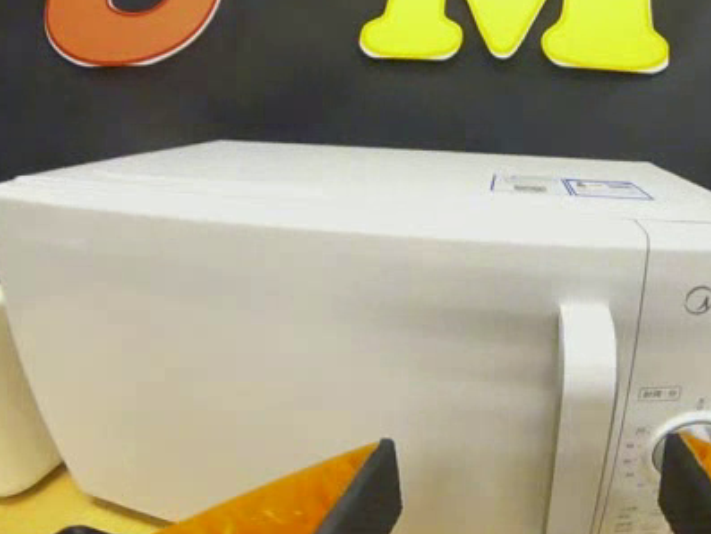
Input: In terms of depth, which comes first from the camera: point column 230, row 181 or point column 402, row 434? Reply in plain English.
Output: Should be point column 402, row 434.
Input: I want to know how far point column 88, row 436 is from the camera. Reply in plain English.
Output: 29.2 centimeters from the camera.
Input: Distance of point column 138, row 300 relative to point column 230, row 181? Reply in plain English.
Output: My estimate is 8.0 centimeters.
